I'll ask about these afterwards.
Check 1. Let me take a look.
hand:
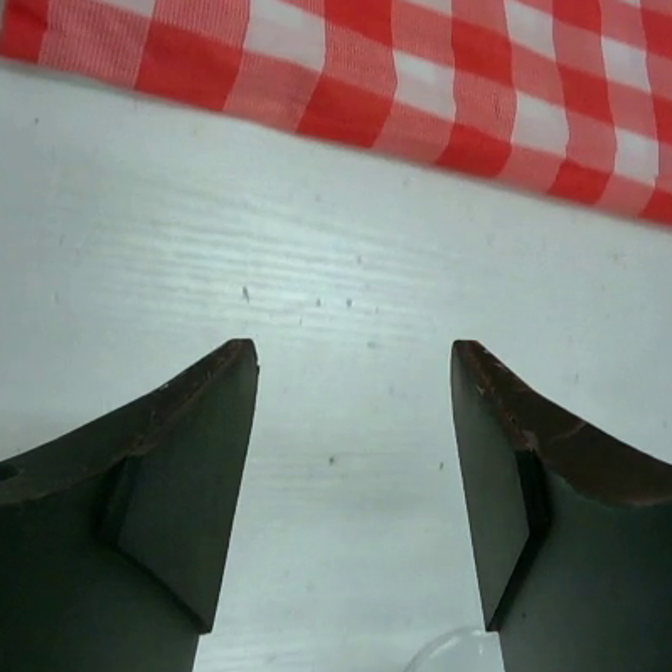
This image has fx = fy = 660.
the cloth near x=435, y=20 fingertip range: 20.2 cm
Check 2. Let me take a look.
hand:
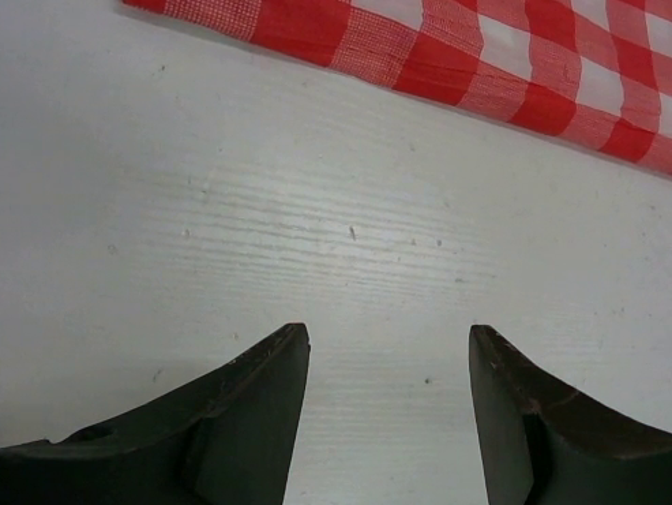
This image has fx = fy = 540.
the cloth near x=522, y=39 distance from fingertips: 18.3 cm
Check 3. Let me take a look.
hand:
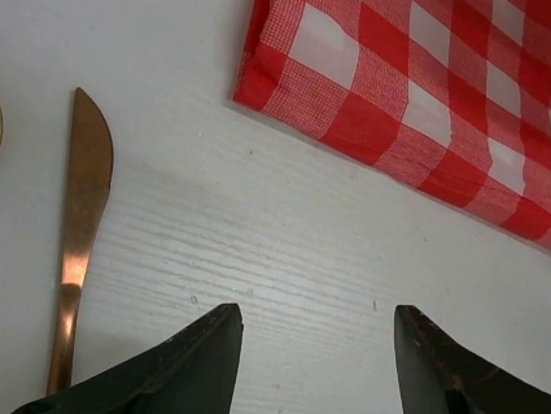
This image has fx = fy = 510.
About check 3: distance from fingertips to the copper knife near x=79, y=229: 9.7 cm
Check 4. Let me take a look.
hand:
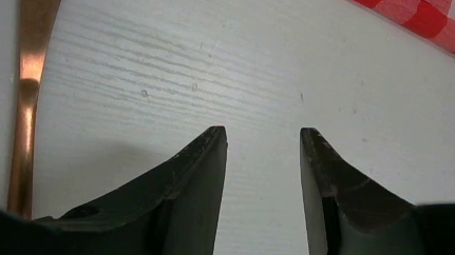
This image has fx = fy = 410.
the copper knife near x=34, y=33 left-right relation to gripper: Left
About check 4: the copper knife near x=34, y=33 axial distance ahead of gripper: 3.3 cm
